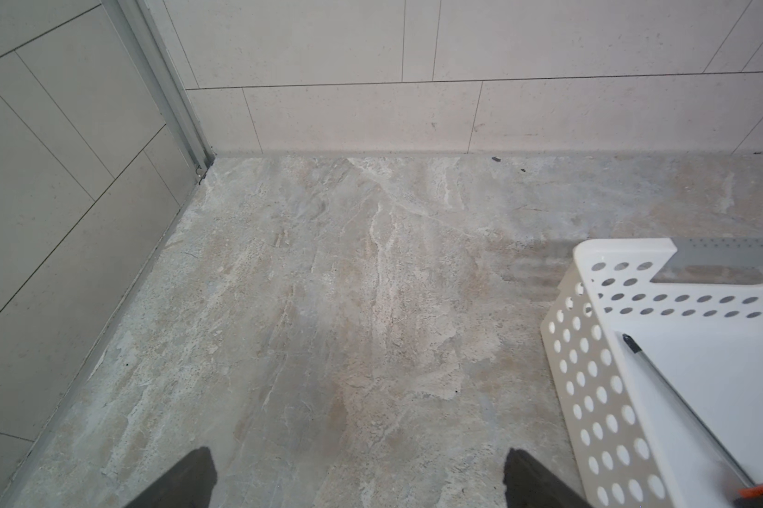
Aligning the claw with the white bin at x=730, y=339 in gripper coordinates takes 279mm right and 63mm down.
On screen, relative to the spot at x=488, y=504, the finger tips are higher.
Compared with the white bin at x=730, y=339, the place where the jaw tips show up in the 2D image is lower.
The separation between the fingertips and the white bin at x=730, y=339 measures 314mm.
